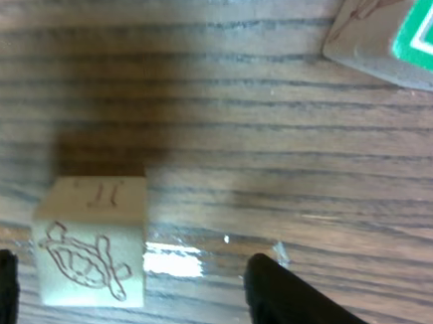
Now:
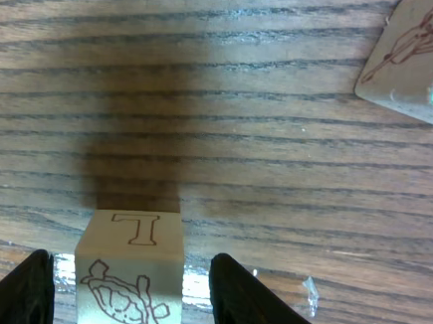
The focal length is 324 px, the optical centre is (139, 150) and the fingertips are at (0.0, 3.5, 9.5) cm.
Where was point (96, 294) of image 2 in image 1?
[55, 258]
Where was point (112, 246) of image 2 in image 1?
[71, 209]
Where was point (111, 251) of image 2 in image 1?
[70, 214]
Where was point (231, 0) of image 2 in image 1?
out of view
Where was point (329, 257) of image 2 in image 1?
[299, 221]
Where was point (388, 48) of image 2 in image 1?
[354, 4]
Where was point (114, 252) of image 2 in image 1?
[73, 215]
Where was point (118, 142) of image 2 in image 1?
[85, 109]
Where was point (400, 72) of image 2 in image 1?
[364, 26]
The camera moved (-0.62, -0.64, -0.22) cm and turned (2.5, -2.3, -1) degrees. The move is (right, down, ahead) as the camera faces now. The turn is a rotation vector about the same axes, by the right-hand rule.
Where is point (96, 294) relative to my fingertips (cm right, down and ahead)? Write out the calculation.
In image 1: (55, 258)
Lens distortion: small
Without the rotation = (55, 258) rotated by (-2.5, 2.3, 1) degrees = (66, 271)
Shift in x = 66 − 96 = -30 px
Pixels from centre = 66 − 139 = -73 px
Depth = (focal length × move right − pixels from centre × move ahead) ÷ shift = (324 × (-0.62) − (-73) × (-0.22)) ÷ (-30) = (-200.88 − 16.06) ÷ (-30) = -216.94 ÷ (-30) = 7.2 cm
Right of the camera = (x − centre x) × depth ÷ focal length = (96 − 139) × 7.2 ÷ 324 = -1.0 cm
Down from the camera = (y − centre y) × depth ÷ focal length = (294 − 150) × 7.2 ÷ 324 = 3.2 cm
From the fingertips = (right, down, depth) − fingertips = (-1.0, 3.2, 7.2) − (0.0, 3.5, 9.5) = (-1.0, -0.3, -2.3) cm
Between the fingers? maybe
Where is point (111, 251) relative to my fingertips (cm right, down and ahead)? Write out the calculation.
In image 1: (70, 214)
Lens distortion: small
Without the rotation = (70, 214) rotated by (-2.5, 2.3, 1) degrees = (82, 227)
Shift in x = 82 − 111 = -29 px
Pixels from centre = 82 − 139 = -57 px
Depth = (focal length × move right − pixels from centre × move ahead) ÷ shift = (324 × (-0.62) − (-57) × (-0.22)) ÷ (-29) = (-200.88 − 12.54) ÷ (-29) = -213.42 ÷ (-29) = 7.4 cm
Right of the camera = (x − centre x) × depth ÷ focal length = (111 − 139) × 7.4 ÷ 324 = -0.6 cm
Down from the camera = (y − centre y) × depth ÷ focal length = (251 − 150) × 7.4 ÷ 324 = 2.3 cm
From the fingertips = (right, down, depth) − fingertips = (-0.6, 2.3, 7.4) − (0.0, 3.5, 9.5) = (-0.6, -1.2, -2.1) cm
Between the fingers? no
